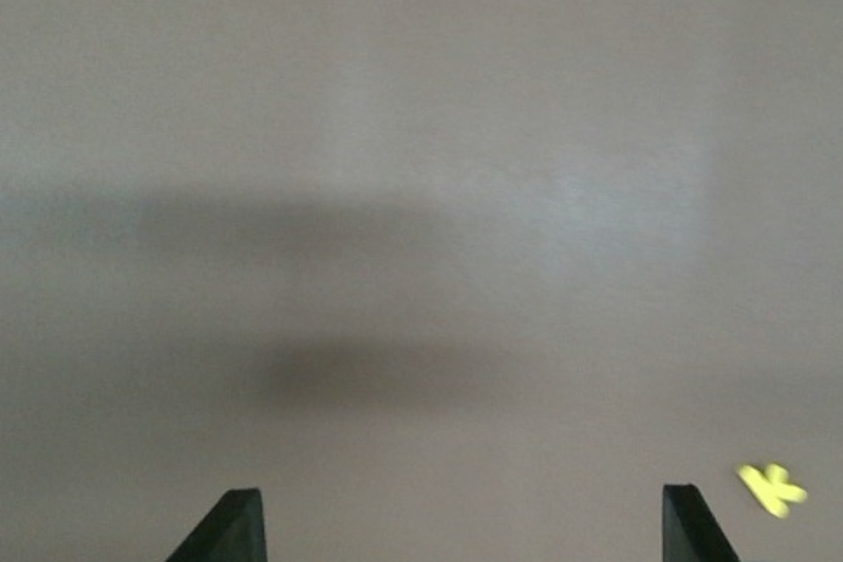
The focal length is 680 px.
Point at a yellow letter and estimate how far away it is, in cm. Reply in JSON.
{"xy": [772, 489], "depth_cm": 37.0}
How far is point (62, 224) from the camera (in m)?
0.331
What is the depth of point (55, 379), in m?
0.334
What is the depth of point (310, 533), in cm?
35.1
